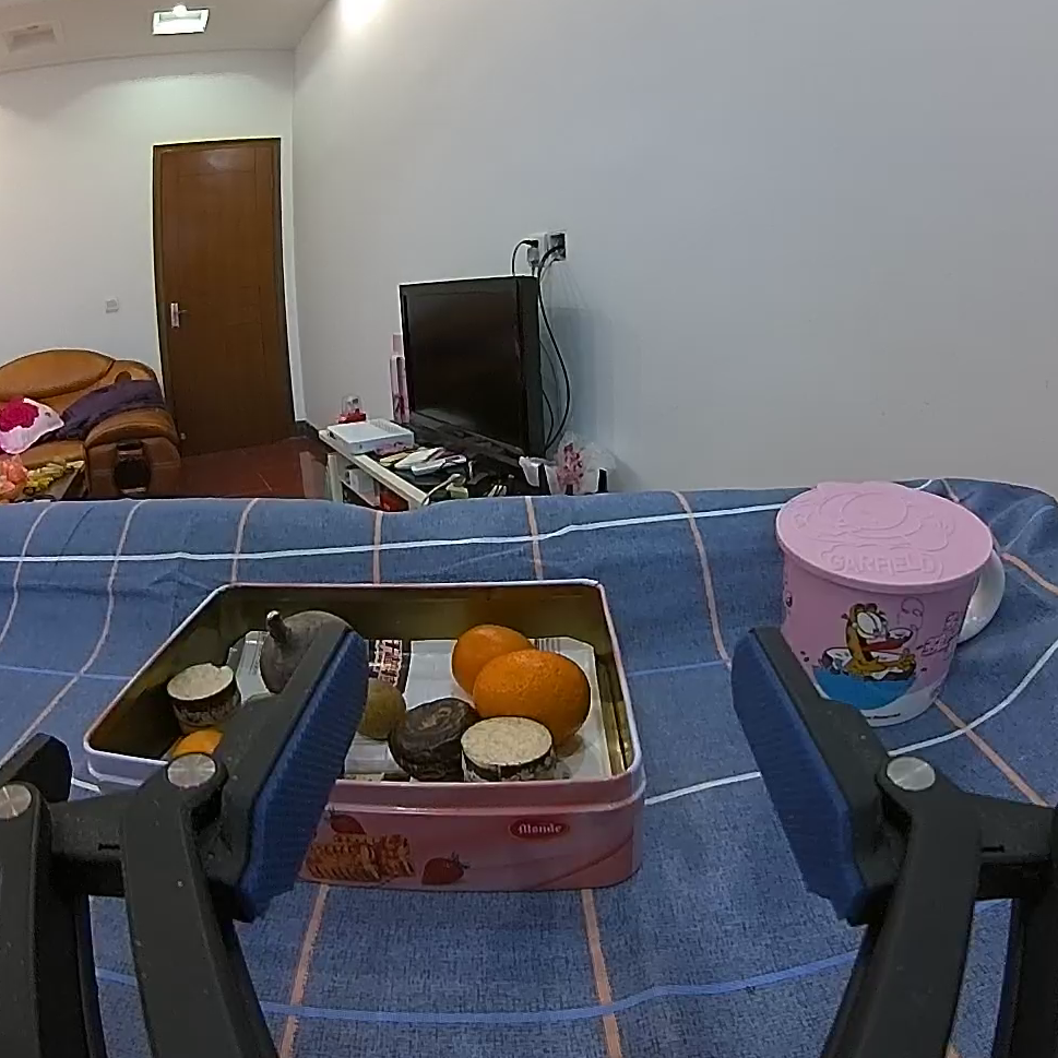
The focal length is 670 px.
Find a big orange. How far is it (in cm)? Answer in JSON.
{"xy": [541, 687], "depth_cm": 25.1}
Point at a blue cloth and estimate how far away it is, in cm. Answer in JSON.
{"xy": [668, 997], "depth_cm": 14.2}
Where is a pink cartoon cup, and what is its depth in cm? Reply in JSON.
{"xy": [880, 563], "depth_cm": 24.6}
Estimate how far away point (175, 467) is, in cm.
302.6
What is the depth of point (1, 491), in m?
1.56
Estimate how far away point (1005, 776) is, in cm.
20.4
